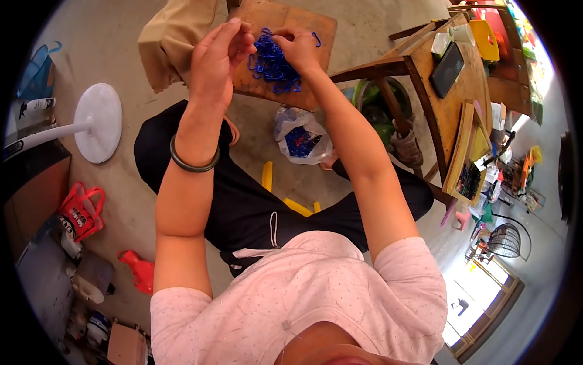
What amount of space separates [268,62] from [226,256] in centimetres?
46.7

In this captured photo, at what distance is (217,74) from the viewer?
0.532 ft

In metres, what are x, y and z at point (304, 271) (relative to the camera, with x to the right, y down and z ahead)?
(0.021, 0.129, 0.239)

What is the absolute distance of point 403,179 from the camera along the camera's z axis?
0.575 m

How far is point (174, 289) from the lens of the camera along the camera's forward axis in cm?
17.2

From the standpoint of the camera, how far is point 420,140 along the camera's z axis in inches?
39.63

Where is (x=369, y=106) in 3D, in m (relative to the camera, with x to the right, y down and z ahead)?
(0.335, -0.301, 0.685)

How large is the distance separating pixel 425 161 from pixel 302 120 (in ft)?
3.418

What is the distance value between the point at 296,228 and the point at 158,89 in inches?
14.99

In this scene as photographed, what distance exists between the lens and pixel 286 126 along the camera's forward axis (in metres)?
0.561

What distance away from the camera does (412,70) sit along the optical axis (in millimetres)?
290

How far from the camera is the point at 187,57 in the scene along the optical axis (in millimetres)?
172

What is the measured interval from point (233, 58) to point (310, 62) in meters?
0.142

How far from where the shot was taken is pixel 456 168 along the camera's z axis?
14.62 inches

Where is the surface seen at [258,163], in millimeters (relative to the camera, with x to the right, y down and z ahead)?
(-129, -62, 777)

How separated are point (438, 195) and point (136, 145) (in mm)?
855

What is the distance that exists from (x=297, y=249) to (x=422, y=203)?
0.484 meters

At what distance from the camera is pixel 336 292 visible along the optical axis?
19.0 cm
